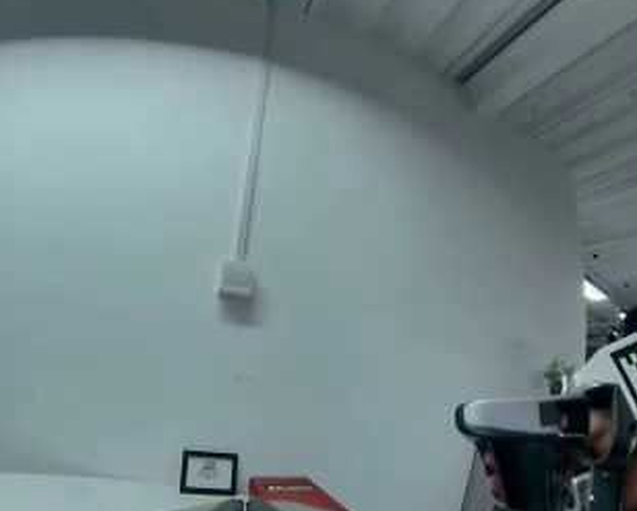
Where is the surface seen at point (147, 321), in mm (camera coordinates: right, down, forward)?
(-433, 154, 706)

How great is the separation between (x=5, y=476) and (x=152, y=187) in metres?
0.862

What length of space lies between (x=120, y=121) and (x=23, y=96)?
378 millimetres

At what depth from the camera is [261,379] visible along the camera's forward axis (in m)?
0.784

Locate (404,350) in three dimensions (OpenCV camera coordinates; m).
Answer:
(0.288, 0.296, 1.004)

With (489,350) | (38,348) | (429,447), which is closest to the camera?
(38,348)

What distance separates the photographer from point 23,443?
45.8cm

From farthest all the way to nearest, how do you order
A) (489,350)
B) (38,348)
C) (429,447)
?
(489,350) > (429,447) > (38,348)

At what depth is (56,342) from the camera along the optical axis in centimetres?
58.9

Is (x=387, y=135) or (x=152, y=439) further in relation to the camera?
(x=387, y=135)

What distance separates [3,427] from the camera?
0.447m

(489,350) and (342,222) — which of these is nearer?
(342,222)

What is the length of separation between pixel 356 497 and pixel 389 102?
57.66 inches

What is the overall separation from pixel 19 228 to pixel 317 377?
0.956 m

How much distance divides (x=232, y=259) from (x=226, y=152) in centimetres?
34.8

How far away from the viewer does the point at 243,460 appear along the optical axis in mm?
691

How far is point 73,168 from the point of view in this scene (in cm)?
74.7

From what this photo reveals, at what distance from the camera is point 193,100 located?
968mm

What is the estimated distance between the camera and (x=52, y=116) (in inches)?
30.24

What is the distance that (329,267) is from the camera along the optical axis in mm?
971

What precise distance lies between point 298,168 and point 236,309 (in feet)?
1.635

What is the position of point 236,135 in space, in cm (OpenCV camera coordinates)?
(-23.9, -38.6, 98.4)

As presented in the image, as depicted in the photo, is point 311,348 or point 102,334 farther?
point 311,348
